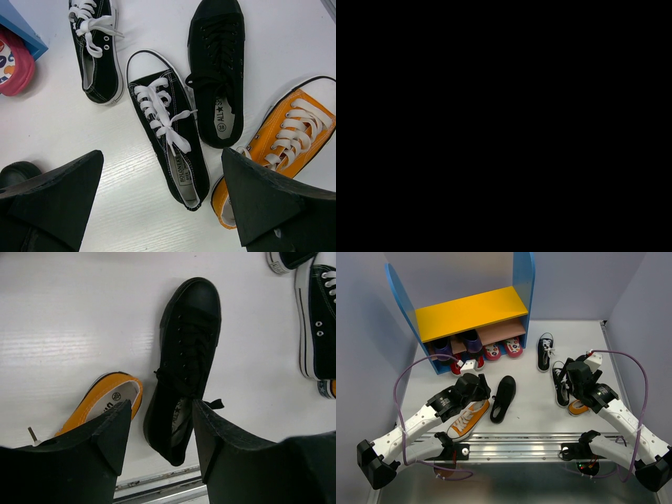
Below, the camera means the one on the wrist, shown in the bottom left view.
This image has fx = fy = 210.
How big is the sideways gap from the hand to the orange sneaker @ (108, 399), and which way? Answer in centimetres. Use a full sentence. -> Laterally, the orange sneaker @ (108, 399) lies away from the gripper tips by 7.2cm left.
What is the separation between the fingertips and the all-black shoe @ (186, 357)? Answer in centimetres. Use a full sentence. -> The distance separating the all-black shoe @ (186, 357) from the fingertips is 12.5cm.
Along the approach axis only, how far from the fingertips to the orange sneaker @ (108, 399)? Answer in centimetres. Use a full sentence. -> In the pointing direction, the distance still to close between the jaws and the orange sneaker @ (108, 399) is 6.5cm.
